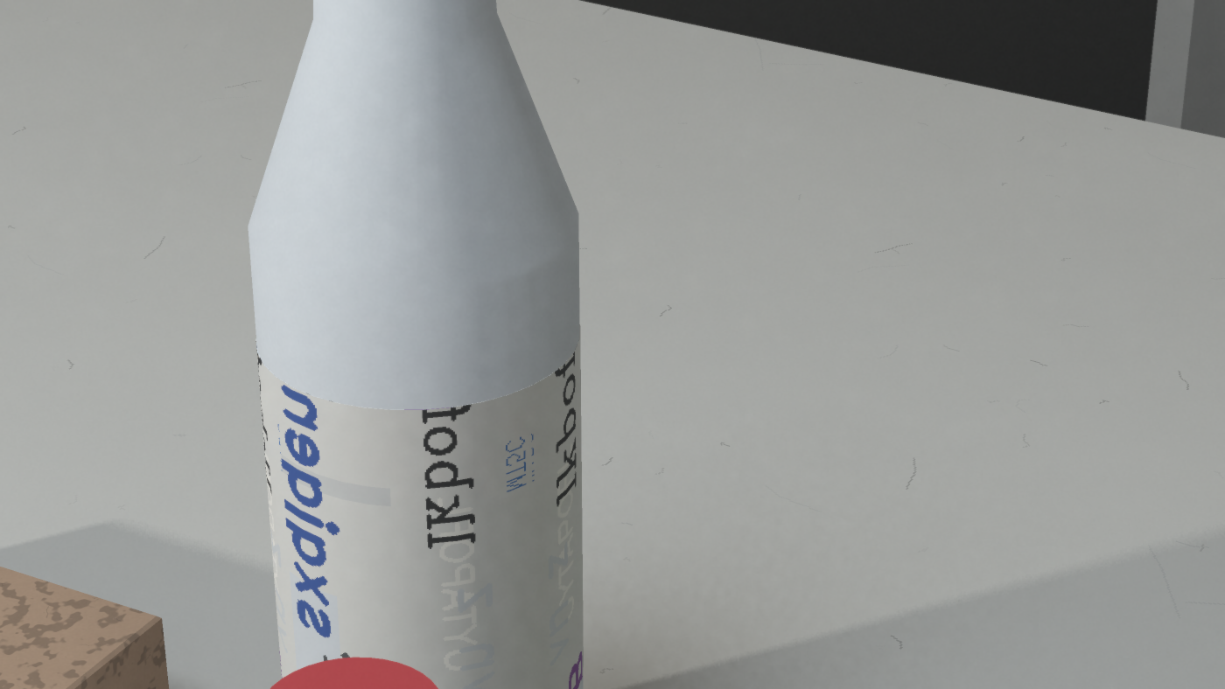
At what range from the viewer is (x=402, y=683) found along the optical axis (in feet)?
1.350

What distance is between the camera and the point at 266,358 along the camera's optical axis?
17.90 inches

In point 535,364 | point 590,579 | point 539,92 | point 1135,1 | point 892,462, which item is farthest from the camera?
point 1135,1

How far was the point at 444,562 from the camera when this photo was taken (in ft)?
1.496

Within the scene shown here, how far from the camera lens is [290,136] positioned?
43.9 cm

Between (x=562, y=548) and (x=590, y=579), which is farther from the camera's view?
(x=590, y=579)

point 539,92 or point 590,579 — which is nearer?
point 590,579

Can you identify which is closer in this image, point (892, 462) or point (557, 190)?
point (557, 190)

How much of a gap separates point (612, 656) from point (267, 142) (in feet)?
1.072

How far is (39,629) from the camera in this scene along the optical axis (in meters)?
0.534

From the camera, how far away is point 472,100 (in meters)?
0.430

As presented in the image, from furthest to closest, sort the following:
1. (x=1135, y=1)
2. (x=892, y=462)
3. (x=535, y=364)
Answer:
1. (x=1135, y=1)
2. (x=892, y=462)
3. (x=535, y=364)

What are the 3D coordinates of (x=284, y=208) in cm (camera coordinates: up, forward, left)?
(2.4, 43.8, 5.7)

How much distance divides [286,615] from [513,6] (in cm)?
52.2

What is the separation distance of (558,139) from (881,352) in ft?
0.601

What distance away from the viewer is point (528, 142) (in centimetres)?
44.1

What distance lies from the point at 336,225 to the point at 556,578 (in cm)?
8.5

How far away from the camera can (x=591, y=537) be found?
0.622 meters

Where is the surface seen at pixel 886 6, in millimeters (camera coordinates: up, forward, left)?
(485, 3605, -393)

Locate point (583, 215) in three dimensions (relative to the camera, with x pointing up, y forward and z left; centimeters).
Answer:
(4.1, 79.4, 0.9)

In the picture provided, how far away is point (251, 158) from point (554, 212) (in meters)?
0.407

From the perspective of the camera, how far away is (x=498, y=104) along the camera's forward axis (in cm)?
43.4

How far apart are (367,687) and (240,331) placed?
324 millimetres
